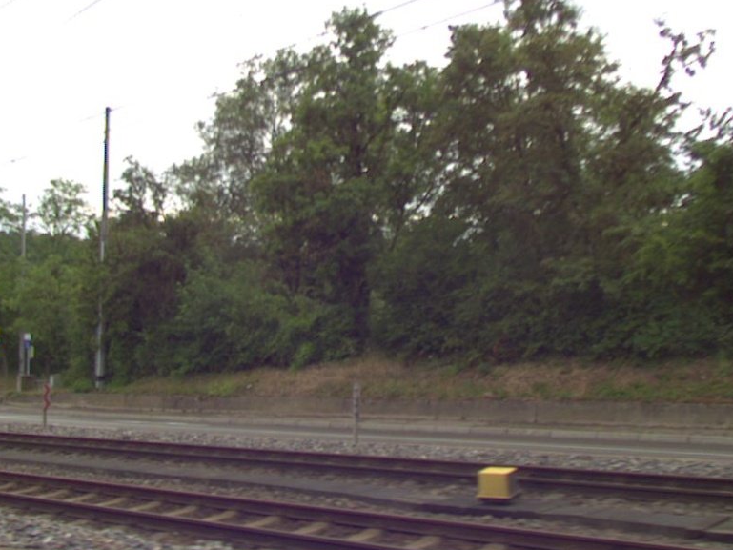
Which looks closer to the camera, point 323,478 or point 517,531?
point 517,531

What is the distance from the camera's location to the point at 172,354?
3599 centimetres

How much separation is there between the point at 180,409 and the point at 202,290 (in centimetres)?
419

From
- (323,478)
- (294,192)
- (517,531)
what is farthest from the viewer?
(294,192)

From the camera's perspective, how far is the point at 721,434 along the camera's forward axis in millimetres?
20493

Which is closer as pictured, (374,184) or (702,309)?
(702,309)

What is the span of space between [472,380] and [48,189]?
4817cm

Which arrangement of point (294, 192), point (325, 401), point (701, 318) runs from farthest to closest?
point (294, 192), point (325, 401), point (701, 318)

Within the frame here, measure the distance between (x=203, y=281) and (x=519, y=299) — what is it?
1249 centimetres

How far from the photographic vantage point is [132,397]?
3568 cm

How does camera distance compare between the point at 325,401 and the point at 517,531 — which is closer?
the point at 517,531

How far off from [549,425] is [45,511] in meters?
15.7

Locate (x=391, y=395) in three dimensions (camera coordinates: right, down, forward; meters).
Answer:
(0.69, 3.37, 27.27)

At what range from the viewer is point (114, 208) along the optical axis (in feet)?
121

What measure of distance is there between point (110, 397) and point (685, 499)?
3019cm

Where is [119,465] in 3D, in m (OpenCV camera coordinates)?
(-4.05, 3.03, 15.11)

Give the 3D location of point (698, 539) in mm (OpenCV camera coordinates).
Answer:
(2840, 2225, 8299)

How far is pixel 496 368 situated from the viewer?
26.5 m

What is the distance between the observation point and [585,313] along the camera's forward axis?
25.0m

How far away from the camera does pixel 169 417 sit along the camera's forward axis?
33.4 m

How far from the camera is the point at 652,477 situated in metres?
12.4

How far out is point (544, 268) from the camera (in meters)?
24.7

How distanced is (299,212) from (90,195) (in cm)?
4200
